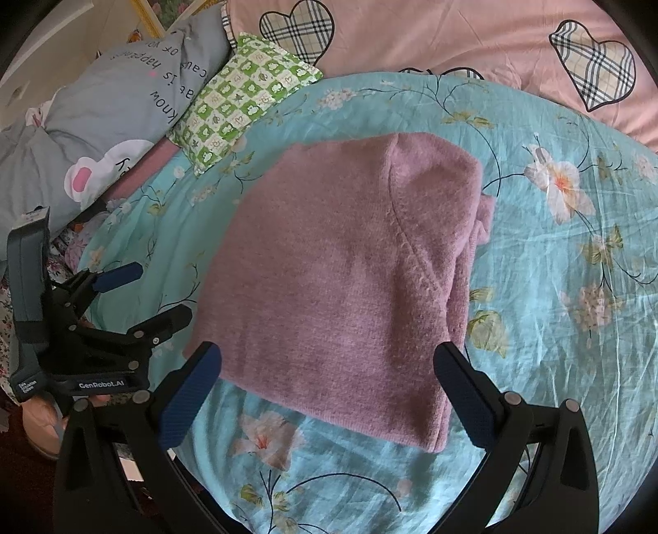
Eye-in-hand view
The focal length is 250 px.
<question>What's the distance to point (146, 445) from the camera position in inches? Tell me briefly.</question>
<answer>Roughly 1.6 in.</answer>
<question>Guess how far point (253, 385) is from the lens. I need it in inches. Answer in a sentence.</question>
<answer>I'd estimate 6.5 in.</answer>
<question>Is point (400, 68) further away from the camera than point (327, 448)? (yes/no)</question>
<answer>Yes.</answer>
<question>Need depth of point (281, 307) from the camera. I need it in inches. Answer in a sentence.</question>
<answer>The camera is 6.7 in from point (281, 307).</answer>
